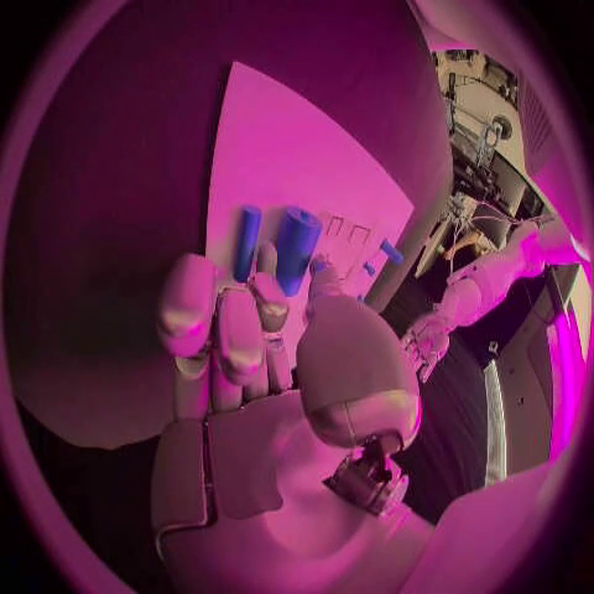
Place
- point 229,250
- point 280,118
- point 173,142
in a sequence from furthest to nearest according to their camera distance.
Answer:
point 229,250, point 280,118, point 173,142

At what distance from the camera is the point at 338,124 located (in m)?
0.113

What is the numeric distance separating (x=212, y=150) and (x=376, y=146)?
0.573 ft

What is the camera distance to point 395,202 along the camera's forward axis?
234 millimetres

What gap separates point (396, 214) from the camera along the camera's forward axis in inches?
10.23

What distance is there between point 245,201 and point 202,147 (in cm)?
4.4

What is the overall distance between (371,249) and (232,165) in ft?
0.829

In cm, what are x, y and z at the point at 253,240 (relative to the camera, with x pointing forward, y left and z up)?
(11.5, 2.9, 3.2)

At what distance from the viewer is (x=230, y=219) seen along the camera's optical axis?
0.112 m

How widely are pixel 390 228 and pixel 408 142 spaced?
5.14 inches

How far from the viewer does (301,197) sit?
0.137 metres

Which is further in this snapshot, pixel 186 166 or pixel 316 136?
pixel 316 136

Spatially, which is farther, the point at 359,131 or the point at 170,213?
the point at 359,131

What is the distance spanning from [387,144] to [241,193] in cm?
18.6

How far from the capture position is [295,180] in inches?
4.88

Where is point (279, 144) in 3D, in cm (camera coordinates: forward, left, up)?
(10.0, 1.0, 8.7)

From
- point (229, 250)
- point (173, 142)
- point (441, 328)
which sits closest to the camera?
point (173, 142)

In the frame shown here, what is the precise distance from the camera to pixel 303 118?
3.80 inches

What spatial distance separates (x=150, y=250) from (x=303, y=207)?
0.130 meters

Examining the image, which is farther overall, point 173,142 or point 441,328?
point 441,328

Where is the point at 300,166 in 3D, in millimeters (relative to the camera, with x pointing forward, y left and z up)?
(119, -6, 84)

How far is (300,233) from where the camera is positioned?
0.394 feet

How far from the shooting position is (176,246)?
10.0cm
